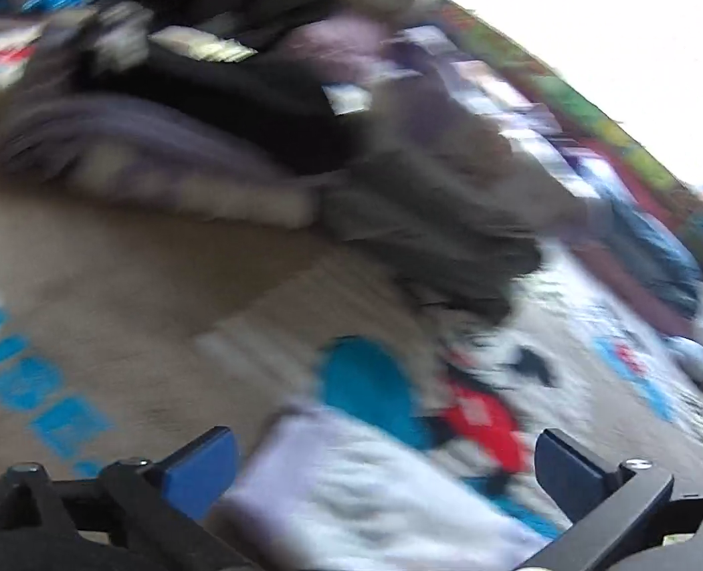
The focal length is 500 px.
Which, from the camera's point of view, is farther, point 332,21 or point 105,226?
point 332,21

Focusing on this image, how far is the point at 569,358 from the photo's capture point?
57.3 cm

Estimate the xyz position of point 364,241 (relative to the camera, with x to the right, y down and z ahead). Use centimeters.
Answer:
(1.2, -4.2, 47.5)

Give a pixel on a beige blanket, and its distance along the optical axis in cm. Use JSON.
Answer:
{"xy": [132, 289], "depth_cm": 26.4}

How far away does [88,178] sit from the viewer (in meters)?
0.287

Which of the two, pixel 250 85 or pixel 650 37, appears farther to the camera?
pixel 650 37

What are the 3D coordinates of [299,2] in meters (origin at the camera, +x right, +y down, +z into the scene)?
(-0.208, -1.061, 1.645)

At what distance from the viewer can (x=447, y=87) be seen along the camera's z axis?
378 mm

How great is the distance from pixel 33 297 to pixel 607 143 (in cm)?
174.9

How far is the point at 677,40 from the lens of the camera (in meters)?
1.430

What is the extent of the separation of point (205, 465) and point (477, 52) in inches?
68.67

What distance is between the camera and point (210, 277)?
0.315 meters

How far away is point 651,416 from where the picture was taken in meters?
0.597

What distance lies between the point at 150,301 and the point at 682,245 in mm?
1854

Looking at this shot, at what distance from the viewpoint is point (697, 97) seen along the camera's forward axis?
1477 millimetres

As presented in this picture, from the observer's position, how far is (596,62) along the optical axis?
61.66 inches

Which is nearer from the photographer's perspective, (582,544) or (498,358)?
(582,544)

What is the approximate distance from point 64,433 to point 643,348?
101.9cm

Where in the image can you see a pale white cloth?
(380, 503)
